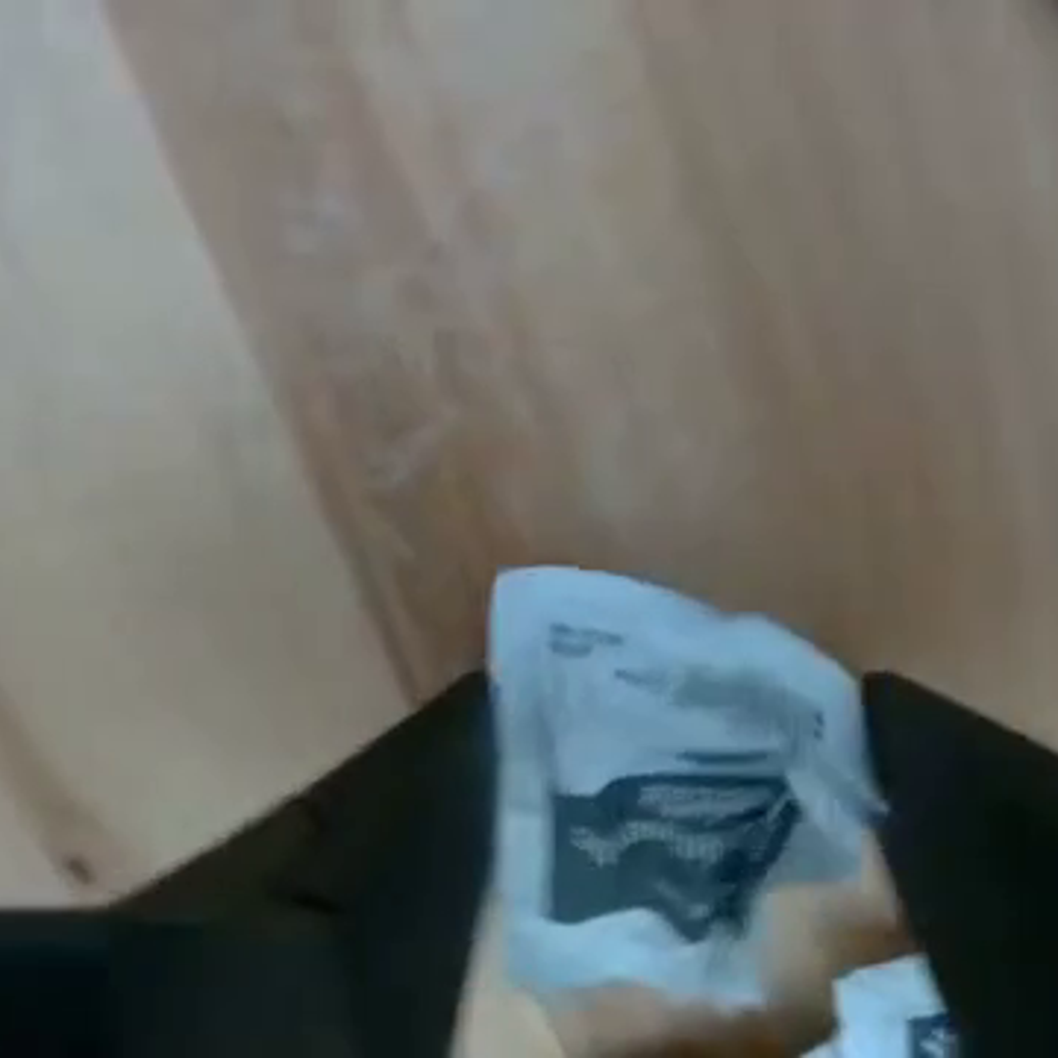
1. 0.93 inches wide hole, the small white packet at column 686, row 774 pass or not
(yes/no)
No.
2. How far from the camera would you say the small white packet at column 686, row 774 is?
3.8 inches.
